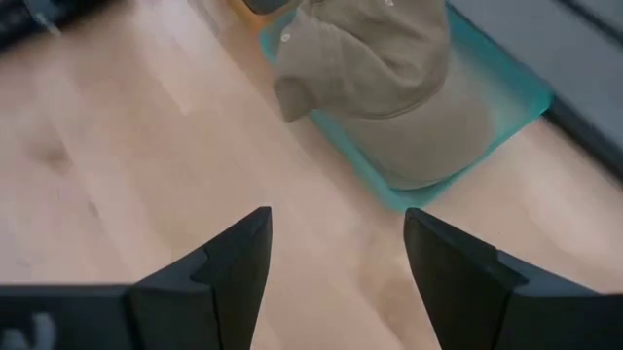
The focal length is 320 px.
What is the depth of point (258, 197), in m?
0.355
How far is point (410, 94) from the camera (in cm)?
26.7
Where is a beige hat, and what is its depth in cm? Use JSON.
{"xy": [368, 64], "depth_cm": 25.9}
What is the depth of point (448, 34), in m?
0.275
